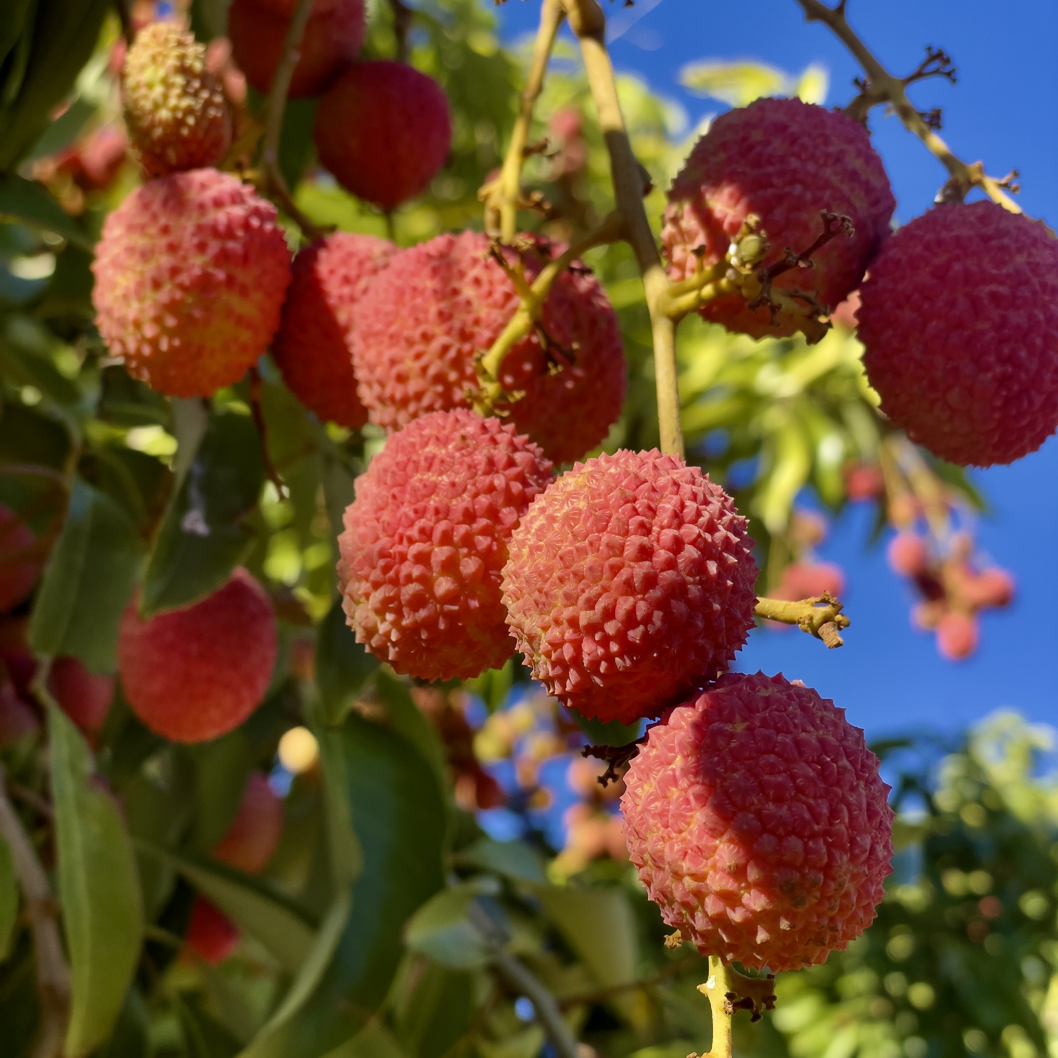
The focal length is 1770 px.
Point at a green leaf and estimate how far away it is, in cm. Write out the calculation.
Pixel: (206, 517)
Endpoints: (168, 608), (248, 418)
Size in the image = √((248 - 168)² + (608 - 418)²) = 206 px
Actual size ≈ 3.7 cm
Depth = focal length · actual size / size in the image = 1770 · 3.7 / 206 = 31.8 cm
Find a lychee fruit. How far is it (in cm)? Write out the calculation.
Pixel: (758, 823)
Endpoints: (710, 687), (809, 963)
Size in the image = √((809 - 710)² + (963 - 687)²) = 293 px
Actual size ≈ 3.3 cm
Depth = focal length · actual size / size in the image = 1770 · 3.3 / 293 = 19.9 cm
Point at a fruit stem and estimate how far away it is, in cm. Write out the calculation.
Pixel: (808, 616)
Endpoints: (756, 603), (847, 625)
Size in the image = √((847 - 756)² + (625 - 603)²) = 94 px
Actual size ≈ 1.1 cm
Depth = focal length · actual size / size in the image = 1770 · 1.1 / 94 = 20.7 cm
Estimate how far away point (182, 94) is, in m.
0.285
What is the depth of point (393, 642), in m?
0.232
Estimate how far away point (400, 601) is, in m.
0.230
